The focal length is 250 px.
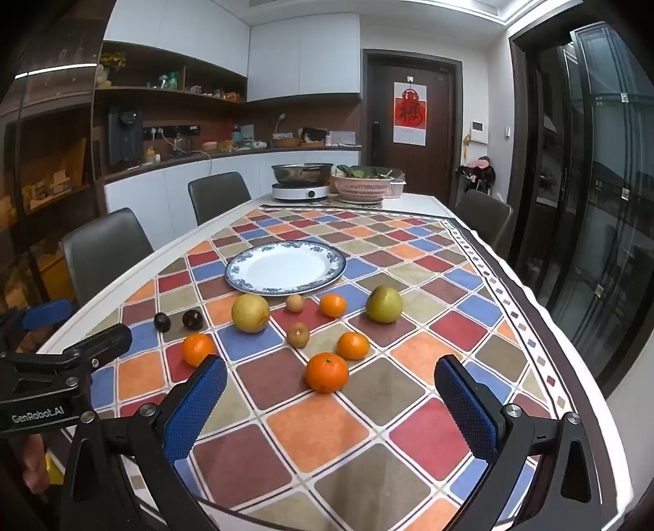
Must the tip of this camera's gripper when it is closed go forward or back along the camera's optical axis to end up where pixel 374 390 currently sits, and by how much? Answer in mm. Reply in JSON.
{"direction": "forward", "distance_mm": 103}

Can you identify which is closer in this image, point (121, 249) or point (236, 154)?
point (121, 249)

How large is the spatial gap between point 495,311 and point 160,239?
137.7cm

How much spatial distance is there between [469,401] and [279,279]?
1.243 feet

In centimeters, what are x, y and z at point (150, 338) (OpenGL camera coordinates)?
(-25.2, -7.9, -27.9)

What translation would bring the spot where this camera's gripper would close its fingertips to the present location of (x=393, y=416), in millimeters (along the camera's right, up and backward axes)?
(56, -88, -74)

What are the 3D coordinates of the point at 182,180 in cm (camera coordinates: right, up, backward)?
(-83.3, 56.4, -115.1)

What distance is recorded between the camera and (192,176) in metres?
1.23

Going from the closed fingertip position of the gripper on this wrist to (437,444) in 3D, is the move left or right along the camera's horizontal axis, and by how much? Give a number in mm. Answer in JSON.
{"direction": "right", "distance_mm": 91}

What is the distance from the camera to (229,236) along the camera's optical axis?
0.63m

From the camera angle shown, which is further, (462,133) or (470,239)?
(462,133)

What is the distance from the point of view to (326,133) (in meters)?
2.06

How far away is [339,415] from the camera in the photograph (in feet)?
0.68

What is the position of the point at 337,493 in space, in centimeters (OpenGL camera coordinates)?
(0.5, -15.9, -14.0)

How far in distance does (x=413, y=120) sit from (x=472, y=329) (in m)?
2.49

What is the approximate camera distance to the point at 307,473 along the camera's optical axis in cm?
15.5

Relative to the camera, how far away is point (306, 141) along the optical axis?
2052mm

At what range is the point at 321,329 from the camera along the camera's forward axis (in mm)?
314

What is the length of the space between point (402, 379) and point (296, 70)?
235.5cm

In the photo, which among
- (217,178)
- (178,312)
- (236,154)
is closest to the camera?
(178,312)

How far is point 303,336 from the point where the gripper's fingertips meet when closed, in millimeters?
152

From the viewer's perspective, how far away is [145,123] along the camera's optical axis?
1087 millimetres

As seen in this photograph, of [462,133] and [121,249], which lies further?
[462,133]

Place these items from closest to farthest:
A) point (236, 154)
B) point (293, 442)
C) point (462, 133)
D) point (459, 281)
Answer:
1. point (293, 442)
2. point (459, 281)
3. point (236, 154)
4. point (462, 133)

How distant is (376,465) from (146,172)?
136.0 cm

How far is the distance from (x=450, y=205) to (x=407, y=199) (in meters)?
1.45

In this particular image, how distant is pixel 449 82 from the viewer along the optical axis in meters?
1.74
